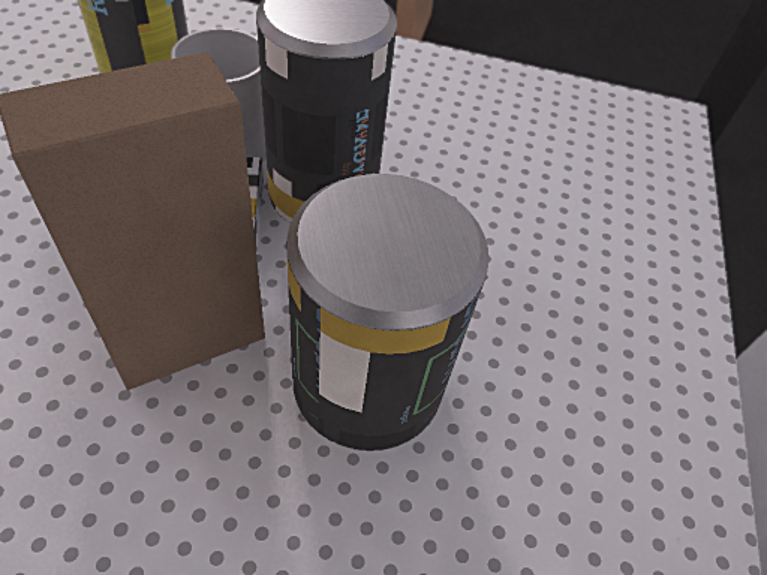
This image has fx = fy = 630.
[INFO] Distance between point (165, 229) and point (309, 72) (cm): 10.2
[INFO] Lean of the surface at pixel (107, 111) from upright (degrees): 90
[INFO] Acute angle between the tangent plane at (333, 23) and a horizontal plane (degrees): 0
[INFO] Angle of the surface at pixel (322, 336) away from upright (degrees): 0
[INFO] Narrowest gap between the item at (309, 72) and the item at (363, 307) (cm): 6.2
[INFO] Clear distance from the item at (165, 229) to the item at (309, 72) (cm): 5.4
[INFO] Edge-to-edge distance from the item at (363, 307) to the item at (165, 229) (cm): 2.1
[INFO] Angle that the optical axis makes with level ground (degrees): 52
